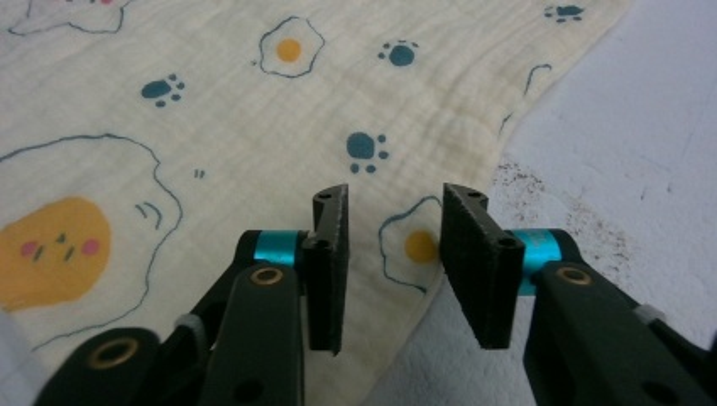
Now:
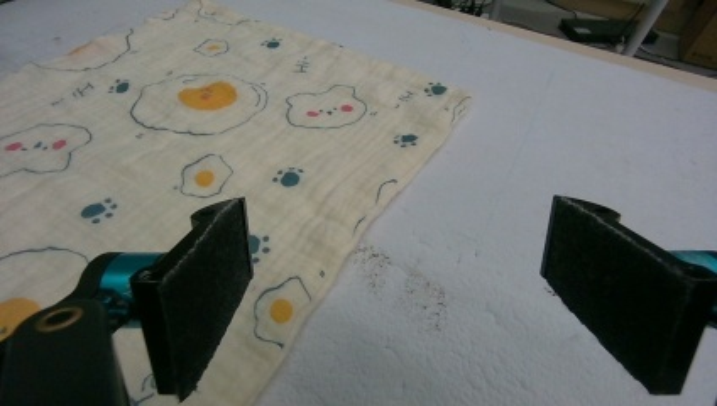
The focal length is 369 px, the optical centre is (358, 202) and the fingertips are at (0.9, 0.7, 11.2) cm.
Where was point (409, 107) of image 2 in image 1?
out of view
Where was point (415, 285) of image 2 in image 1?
[580, 223]
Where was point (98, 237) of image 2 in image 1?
[165, 126]
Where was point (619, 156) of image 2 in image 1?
out of view
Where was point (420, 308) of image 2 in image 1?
[589, 258]
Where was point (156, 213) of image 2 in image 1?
[234, 98]
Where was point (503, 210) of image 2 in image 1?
[710, 128]
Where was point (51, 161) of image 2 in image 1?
[101, 18]
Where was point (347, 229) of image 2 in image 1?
[490, 129]
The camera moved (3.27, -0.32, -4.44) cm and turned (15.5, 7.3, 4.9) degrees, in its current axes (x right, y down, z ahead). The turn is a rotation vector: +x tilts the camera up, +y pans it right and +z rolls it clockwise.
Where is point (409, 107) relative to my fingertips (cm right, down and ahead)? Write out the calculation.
In image 1: out of view, so can't triangulate
Depth ≈ 25.6 cm
Right of the camera = (x - centre x) · depth / focal length = (409 - 358) · 25.6 / 369 = 3.5 cm
Down from the camera = (y - centre y) · depth / focal length = (107 - 202) · 25.6 / 369 = -6.6 cm
From the fingertips = (right, down, depth) - fingertips = (3.5, -6.6, 25.6) - (0.9, 0.7, 11.2) = (2.6, -7.3, 14.4) cm
Between the fingers? no
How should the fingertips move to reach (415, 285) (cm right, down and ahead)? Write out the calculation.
In image 1: (580, 223)
Lens distortion: small
Without the rotation = (580, 223) rotated by (-15.5, -7.3, -4.9) degrees = (533, 305)
Shift in x = 533 - 415 = 118 px
Pixels from centre = 533 - 358 = 175 px
Depth = (focal length · move right - pixels from centre · move ahead) / shift = (369 · 3.27 - 175 · (-4.44)) / 118 = (1206.63 - (-777)) / 118 = 1983.63 / 118 = 16.8 cm
Right of the camera = (x - centre x) · depth / focal length = (415 - 358) · 16.8 / 369 = 2.6 cm
Down from the camera = (y - centre y) · depth / focal length = (285 - 202) · 16.8 / 369 = 3.8 cm
From the fingertips = (right, down, depth) - fingertips = (2.6, 3.8, 16.8) - (0.9, 0.7, 11.2) = (1.7, 3.1, 5.6) cm
Between the fingers? no
